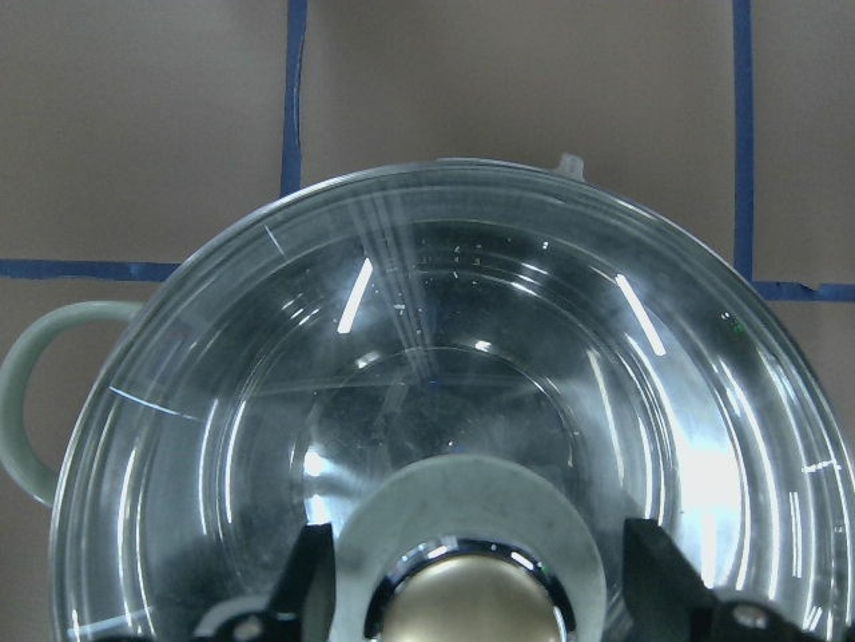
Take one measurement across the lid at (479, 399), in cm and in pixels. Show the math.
Real size ≈ 22.2 cm
Edge pixels: (88, 399), (823, 399)
Size in the image = 823 − 88 = 735 px
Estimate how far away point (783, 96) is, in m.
0.335
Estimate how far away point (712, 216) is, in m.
0.333
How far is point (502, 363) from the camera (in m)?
0.275
